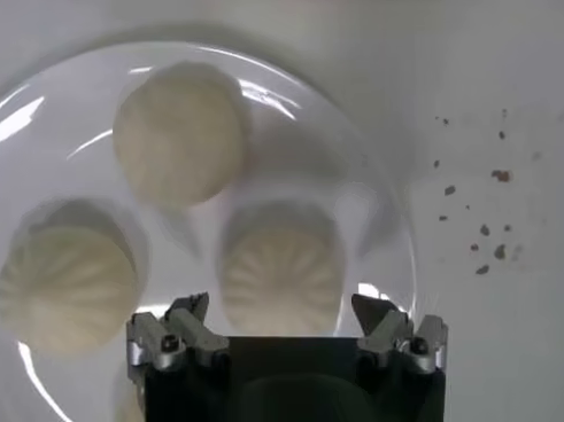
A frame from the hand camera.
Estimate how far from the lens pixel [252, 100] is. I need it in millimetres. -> Pixel [252, 100] sits about 243 mm away.
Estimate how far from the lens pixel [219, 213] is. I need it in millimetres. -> Pixel [219, 213] sits about 255 mm away.
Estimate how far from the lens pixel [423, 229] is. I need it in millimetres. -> Pixel [423, 229] sits about 276 mm away.
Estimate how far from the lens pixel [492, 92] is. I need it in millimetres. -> Pixel [492, 92] sits about 281 mm away.
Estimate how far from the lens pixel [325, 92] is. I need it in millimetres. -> Pixel [325, 92] sits about 266 mm away.
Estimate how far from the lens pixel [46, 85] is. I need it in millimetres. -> Pixel [46, 85] sits about 219 mm away.
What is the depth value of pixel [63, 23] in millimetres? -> Pixel [63, 23] sits about 245 mm away.
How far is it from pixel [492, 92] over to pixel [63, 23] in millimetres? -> Just about 300 mm.
